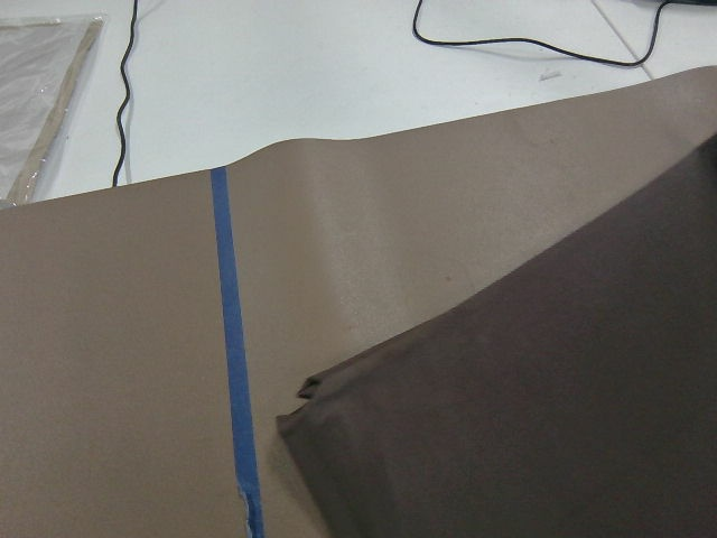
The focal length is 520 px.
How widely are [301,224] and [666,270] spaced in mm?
206

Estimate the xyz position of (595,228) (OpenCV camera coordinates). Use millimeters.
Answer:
(137, -25, 301)

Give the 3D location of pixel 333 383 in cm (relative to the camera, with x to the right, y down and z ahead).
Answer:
(-1.3, 5.6, 26.3)

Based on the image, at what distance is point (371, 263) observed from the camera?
0.974 ft

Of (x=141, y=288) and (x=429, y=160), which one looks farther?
(x=429, y=160)

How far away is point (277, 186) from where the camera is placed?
0.329 m

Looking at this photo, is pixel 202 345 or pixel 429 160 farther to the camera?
pixel 429 160

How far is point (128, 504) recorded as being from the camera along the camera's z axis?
23.9 cm

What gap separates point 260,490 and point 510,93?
436 millimetres

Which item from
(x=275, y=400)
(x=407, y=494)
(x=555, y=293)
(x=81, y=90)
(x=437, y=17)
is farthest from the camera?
(x=437, y=17)

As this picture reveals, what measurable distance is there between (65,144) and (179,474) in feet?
1.303

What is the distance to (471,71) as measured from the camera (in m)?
0.535

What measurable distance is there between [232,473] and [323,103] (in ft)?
1.254

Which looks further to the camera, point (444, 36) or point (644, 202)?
point (444, 36)

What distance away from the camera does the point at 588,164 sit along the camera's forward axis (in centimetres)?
32.5

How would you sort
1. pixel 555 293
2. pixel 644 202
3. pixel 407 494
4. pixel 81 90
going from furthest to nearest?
pixel 81 90 > pixel 644 202 > pixel 555 293 > pixel 407 494

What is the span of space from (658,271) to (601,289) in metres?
0.035

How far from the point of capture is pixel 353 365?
0.267m

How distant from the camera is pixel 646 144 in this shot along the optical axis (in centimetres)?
33.1

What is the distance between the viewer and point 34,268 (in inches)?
12.13

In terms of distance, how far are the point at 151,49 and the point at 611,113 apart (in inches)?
18.94

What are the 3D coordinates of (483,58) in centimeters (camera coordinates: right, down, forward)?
(13.0, -22.3, 54.4)

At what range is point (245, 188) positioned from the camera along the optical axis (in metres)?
0.330
